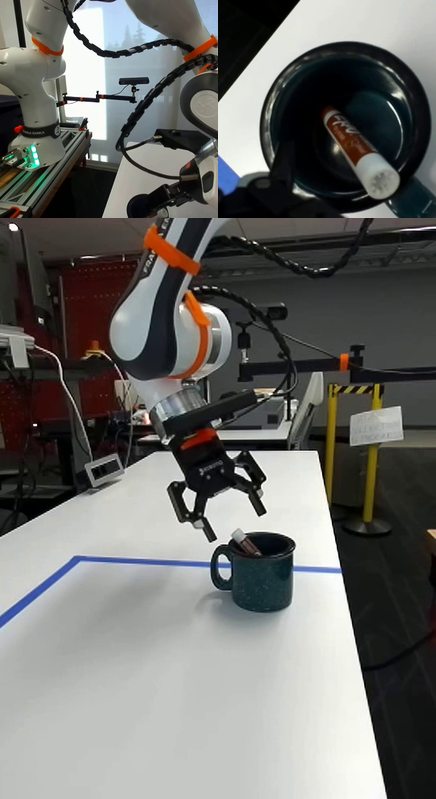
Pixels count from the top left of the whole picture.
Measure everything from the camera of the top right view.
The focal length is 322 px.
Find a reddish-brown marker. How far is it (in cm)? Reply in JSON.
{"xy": [349, 139], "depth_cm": 20.1}
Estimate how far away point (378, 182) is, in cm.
16.6
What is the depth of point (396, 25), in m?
0.288
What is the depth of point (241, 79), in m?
0.318
